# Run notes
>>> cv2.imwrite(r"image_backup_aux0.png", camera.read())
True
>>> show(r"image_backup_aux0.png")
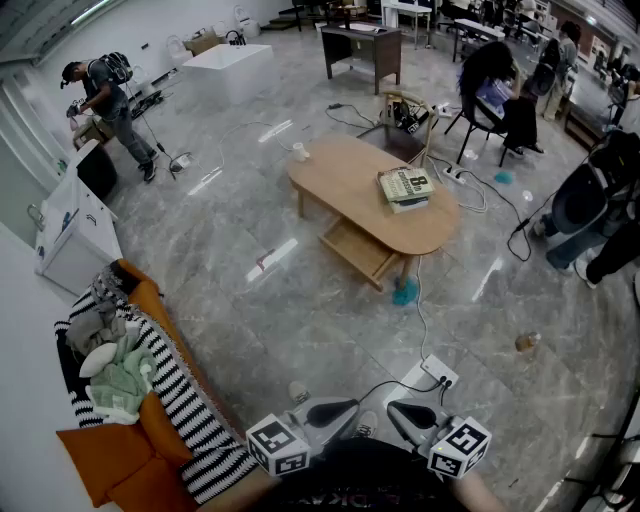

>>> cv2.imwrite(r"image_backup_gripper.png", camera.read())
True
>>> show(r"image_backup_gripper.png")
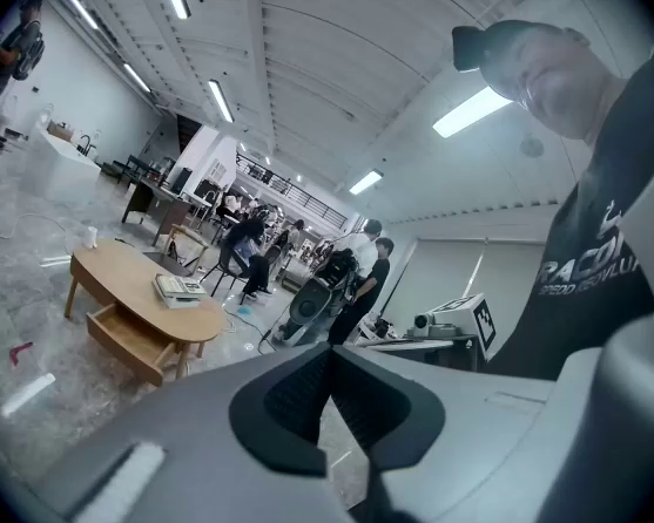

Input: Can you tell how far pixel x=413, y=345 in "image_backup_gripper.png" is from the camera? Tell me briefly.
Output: Maybe 0.15 m.
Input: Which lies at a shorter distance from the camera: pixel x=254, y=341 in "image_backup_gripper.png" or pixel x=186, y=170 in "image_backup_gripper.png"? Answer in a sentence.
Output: The closer one is pixel x=254, y=341 in "image_backup_gripper.png".
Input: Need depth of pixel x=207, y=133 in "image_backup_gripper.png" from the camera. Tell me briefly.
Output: Close to 3.84 m.
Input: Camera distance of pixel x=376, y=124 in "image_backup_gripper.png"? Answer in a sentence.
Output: That's 1.94 m.
